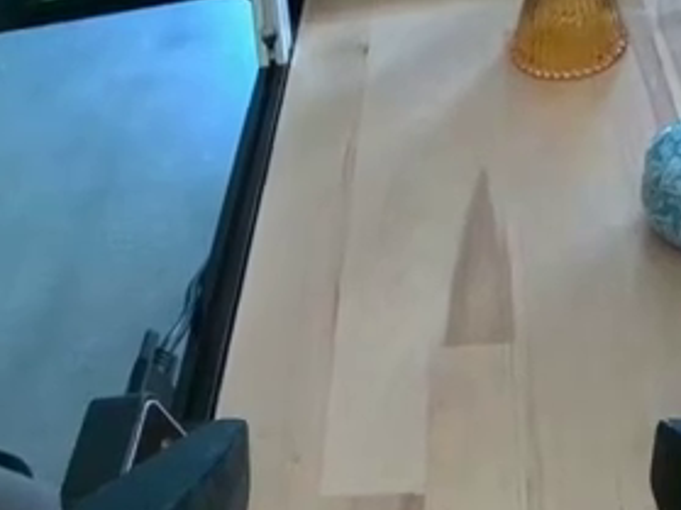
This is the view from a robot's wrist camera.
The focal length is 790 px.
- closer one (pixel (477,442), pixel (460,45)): Pixel (477,442).
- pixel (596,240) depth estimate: 14.6 in.
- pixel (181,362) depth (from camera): 14.0 in.
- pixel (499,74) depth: 18.8 in.
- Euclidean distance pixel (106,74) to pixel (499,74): 76.5 in.
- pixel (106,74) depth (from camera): 88.0 in.
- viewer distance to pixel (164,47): 88.5 in.
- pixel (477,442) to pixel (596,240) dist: 4.8 in.
